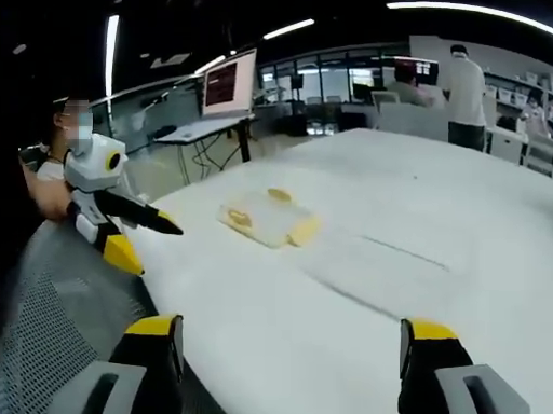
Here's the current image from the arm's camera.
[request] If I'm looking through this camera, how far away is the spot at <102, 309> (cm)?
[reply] 22.4 cm
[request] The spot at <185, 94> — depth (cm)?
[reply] 475.3 cm
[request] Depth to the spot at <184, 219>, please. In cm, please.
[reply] 45.4 cm
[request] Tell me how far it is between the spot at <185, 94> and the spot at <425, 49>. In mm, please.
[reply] 5324 mm
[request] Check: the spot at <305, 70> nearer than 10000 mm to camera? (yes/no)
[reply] yes
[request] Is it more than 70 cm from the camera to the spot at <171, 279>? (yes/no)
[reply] no
